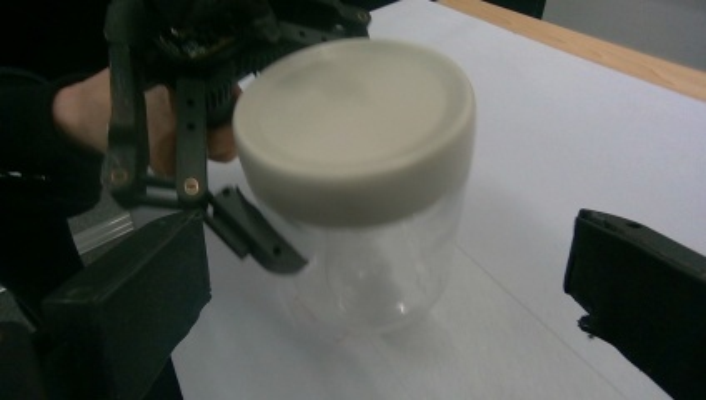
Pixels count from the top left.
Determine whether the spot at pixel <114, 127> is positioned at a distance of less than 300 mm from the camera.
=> yes
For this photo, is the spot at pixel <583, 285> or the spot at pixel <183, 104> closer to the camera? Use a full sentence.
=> Between the spot at pixel <583, 285> and the spot at pixel <183, 104>, the one closer to the camera is the spot at pixel <583, 285>.
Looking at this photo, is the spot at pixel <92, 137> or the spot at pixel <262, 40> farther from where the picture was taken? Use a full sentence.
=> For the spot at pixel <92, 137> versus the spot at pixel <262, 40>, the deeper object is the spot at pixel <92, 137>.
